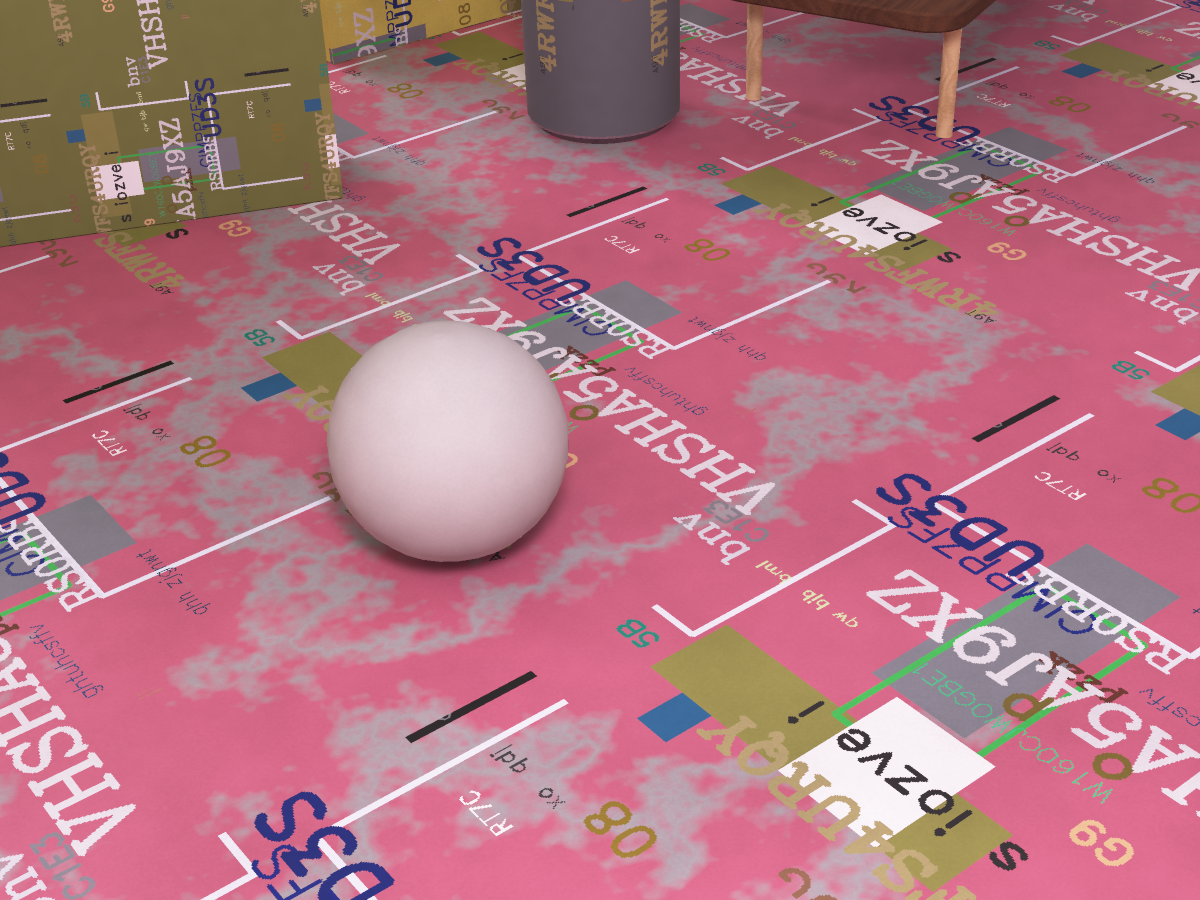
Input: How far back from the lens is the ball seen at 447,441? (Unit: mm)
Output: Approx. 446 millimeters.
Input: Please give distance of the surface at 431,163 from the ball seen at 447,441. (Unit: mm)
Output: Approx. 294 millimeters.
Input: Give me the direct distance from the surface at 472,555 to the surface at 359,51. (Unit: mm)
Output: Approx. 414 millimeters.
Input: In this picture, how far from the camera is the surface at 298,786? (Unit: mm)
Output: Approx. 416 millimeters.
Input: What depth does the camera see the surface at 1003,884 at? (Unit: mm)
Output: Approx. 385 millimeters.
